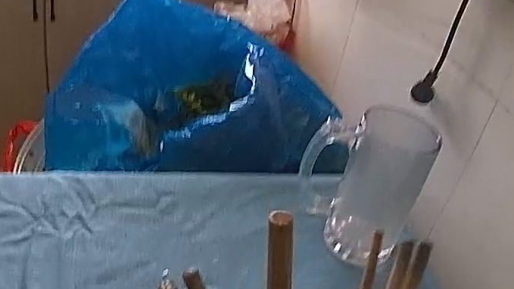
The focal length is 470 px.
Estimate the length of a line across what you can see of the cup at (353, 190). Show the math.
Real span ≈ 16.3 cm
Endpoints: (327, 245), (394, 107)
Apparent span = √((394 − 327)² + (245 − 107)²) = 153 px
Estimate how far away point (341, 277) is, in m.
0.47
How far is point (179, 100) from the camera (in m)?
0.78
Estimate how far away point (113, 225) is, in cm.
45.5
